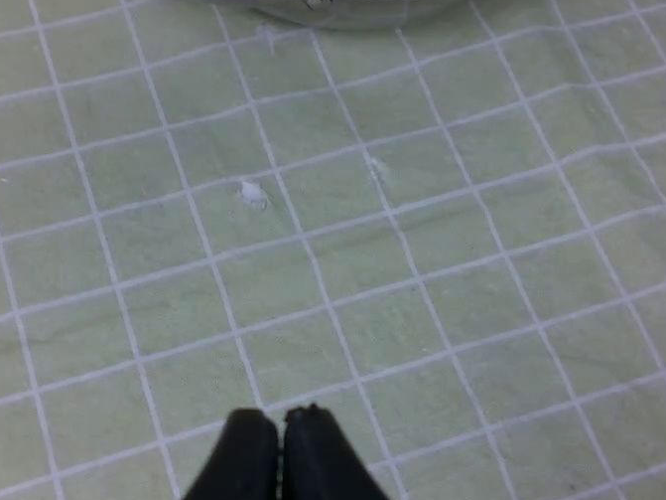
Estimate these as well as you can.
Input: Could you tell me how far apart the surface at x=373, y=42 and the surface at x=2, y=233 really are?
a) 34.1cm b) 22.3cm c) 52.2cm
Output: b
Input: How far from the camera would you say the surface at x=373, y=42 is?
a) 10.9cm b) 23.2cm c) 49.6cm d) 105.9cm
Output: c
Input: Compute the depth of the surface at x=599, y=171 in camera coordinates.
a) 18.5cm b) 48.4cm c) 29.9cm d) 11.4cm
Output: b
